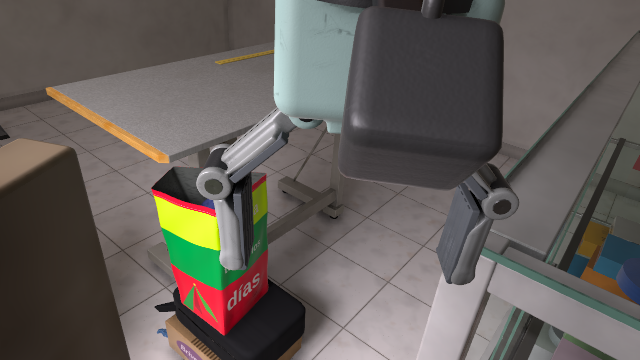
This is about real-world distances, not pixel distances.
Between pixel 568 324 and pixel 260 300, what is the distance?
1056 mm

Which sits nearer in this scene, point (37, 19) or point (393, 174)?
point (393, 174)

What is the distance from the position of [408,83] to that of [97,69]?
3592mm

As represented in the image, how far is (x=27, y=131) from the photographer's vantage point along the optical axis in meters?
2.539

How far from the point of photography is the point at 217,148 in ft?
0.631

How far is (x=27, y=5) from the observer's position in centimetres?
265.7

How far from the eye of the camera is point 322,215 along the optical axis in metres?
2.018

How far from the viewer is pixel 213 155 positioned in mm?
186

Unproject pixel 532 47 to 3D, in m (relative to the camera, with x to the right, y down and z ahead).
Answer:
(1.201, -0.749, 2.386)

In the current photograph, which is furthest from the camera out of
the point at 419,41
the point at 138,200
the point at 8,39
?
the point at 8,39

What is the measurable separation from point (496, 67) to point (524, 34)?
2.707 metres

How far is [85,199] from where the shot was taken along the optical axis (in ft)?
0.345

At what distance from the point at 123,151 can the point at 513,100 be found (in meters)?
2.321

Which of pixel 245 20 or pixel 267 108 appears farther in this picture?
pixel 245 20

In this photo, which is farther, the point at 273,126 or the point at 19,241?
the point at 273,126

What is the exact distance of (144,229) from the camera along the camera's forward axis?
184.0 cm

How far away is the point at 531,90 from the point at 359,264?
1.565 meters

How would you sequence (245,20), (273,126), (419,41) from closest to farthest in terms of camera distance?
(419,41) < (273,126) < (245,20)

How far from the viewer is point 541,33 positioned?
2.333 meters

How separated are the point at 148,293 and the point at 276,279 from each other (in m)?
0.468

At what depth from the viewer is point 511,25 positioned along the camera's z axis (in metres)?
2.413

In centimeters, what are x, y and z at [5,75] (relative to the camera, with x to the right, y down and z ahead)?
(-201.6, -67.0, 270.6)

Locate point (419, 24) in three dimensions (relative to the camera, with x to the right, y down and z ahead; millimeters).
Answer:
(15, -24, 66)
